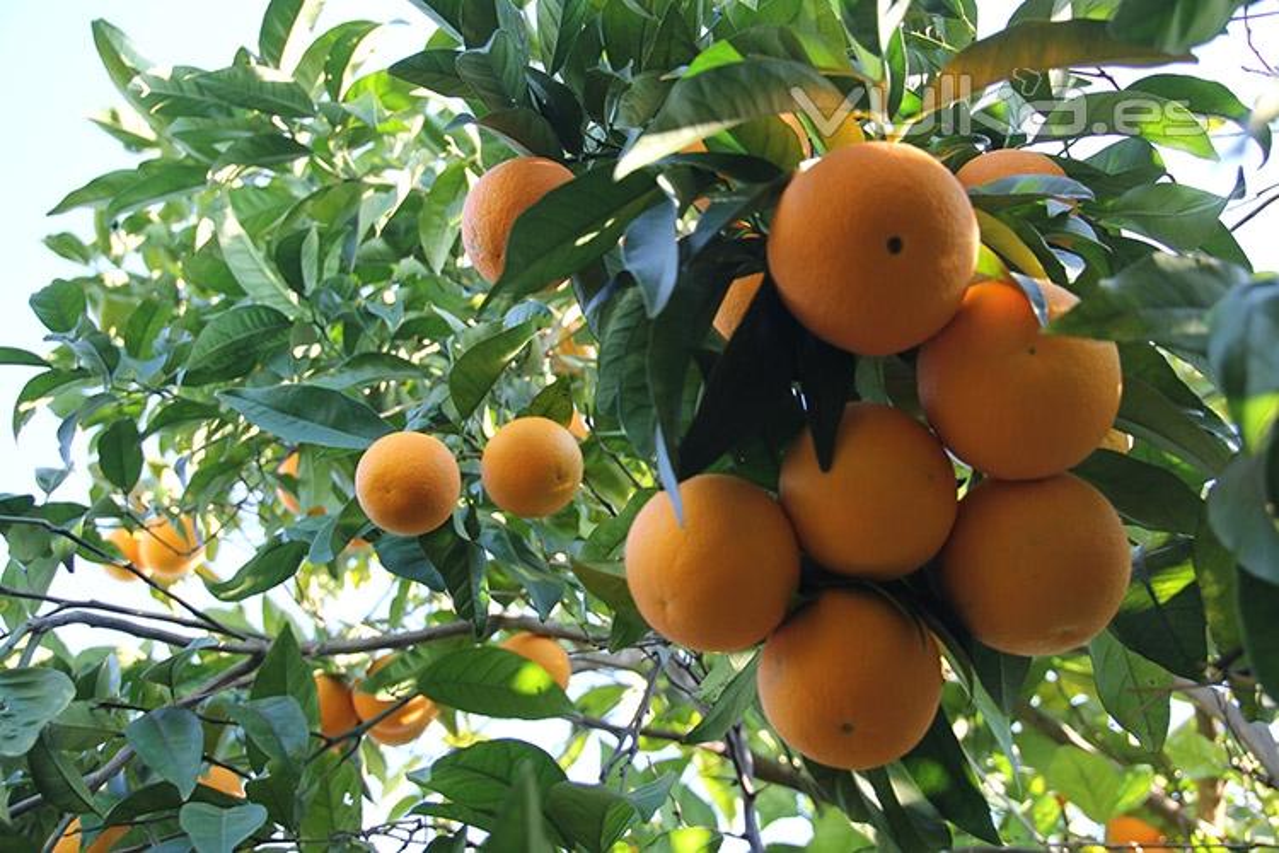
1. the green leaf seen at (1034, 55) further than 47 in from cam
No
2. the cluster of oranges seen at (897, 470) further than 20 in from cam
Yes
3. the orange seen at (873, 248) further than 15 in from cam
Yes
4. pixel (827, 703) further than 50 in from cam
No
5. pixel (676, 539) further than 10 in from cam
Yes
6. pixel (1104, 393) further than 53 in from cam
No
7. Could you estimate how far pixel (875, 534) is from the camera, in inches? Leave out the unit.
26.1
